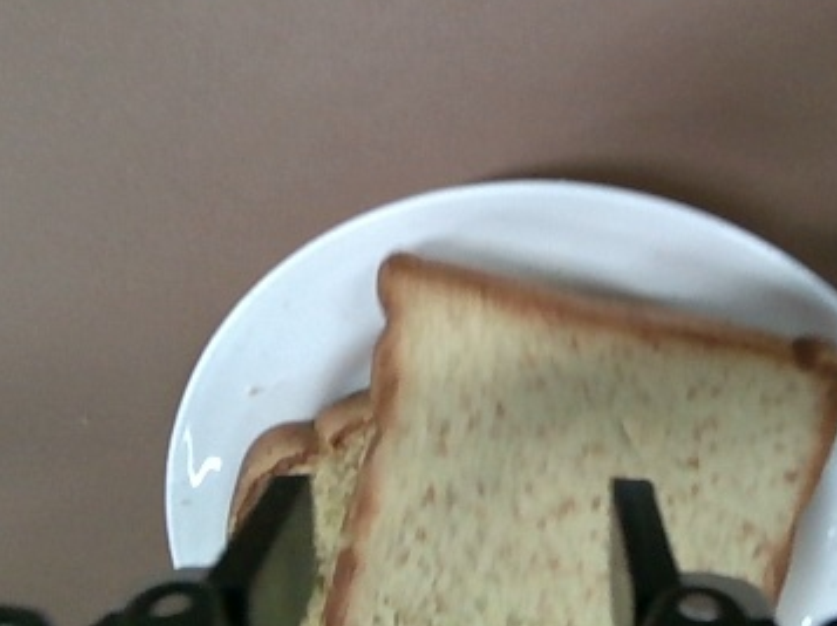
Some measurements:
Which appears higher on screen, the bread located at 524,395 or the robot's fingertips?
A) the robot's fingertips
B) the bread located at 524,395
B)
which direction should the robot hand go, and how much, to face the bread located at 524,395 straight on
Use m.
right 0.01 meters / up 0.00 meters
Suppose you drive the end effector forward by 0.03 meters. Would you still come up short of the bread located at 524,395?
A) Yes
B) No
A)
